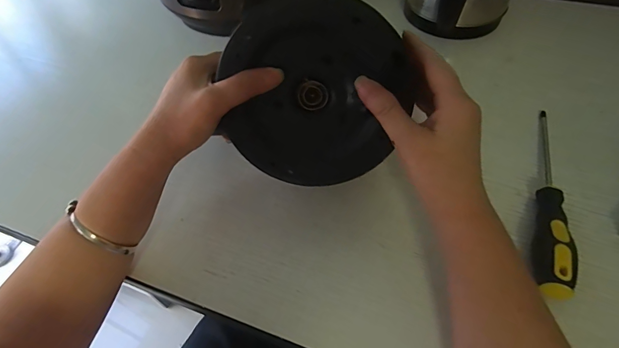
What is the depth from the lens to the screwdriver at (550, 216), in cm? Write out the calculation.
Edges: (544, 111), (544, 295)
True span parallel to the image plane: about 17.7 cm
Span in pixels = 295 - 111 = 184 px
Focal length: about 360 px
Depth = focal length * true span / span in pixels = 360 * 17.7 / 184 = 34.6 cm
